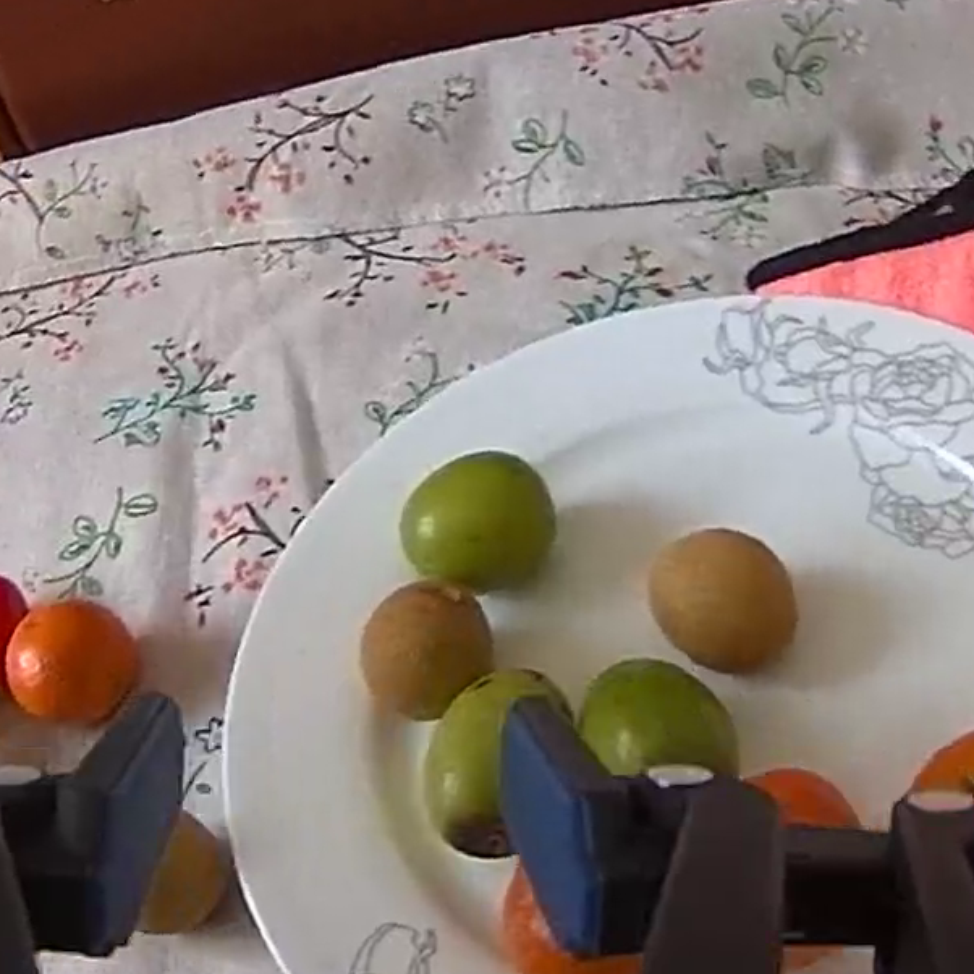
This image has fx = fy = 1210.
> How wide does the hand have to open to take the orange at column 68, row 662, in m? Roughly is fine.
0.03 m
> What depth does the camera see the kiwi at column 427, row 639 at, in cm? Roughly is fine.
23 cm
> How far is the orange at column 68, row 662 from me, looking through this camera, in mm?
258 mm
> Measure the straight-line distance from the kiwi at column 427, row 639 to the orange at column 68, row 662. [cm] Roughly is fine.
8 cm
